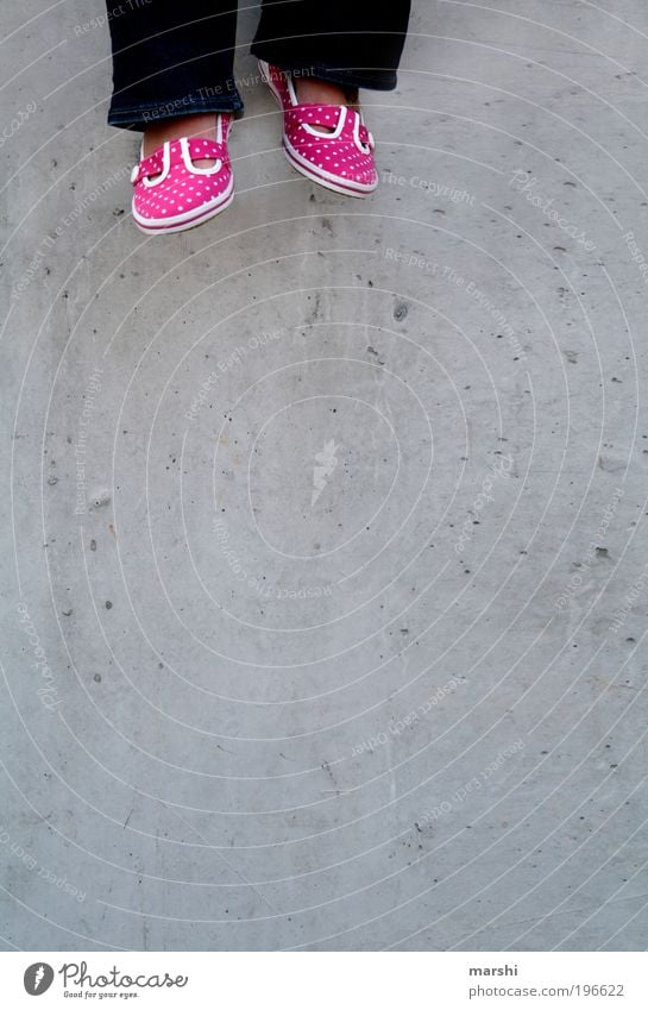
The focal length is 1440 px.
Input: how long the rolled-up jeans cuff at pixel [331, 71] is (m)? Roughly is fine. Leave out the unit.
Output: 0.2
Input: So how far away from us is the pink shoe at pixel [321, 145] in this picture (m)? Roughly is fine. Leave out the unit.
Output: 2.0
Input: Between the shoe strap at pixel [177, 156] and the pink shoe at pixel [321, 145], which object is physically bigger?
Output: pink shoe
